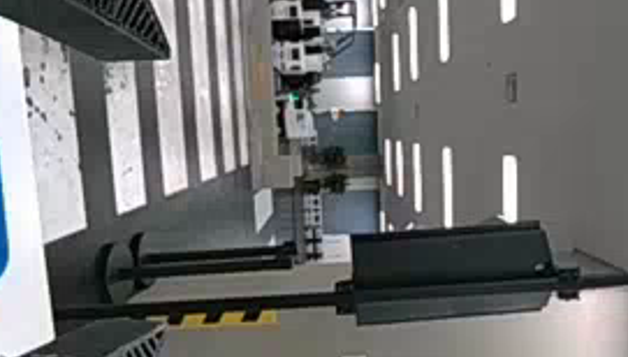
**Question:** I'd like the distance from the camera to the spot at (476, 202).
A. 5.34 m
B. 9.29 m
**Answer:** A. 5.34 m

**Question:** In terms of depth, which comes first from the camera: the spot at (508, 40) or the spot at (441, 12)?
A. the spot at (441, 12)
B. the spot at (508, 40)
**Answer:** B. the spot at (508, 40)

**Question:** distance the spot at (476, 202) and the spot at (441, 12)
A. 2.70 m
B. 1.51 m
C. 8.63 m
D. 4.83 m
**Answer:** A. 2.70 m

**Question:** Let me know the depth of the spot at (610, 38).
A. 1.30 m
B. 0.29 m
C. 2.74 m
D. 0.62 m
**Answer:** C. 2.74 m

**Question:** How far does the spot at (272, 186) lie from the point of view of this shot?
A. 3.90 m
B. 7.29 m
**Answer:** B. 7.29 m

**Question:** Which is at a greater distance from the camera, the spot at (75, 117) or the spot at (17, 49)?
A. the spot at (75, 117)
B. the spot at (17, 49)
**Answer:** A. the spot at (75, 117)

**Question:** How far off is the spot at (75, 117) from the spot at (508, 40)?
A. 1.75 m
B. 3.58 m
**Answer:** B. 3.58 m

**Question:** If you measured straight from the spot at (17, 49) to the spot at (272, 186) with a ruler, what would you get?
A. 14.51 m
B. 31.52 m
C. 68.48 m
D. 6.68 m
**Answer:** D. 6.68 m

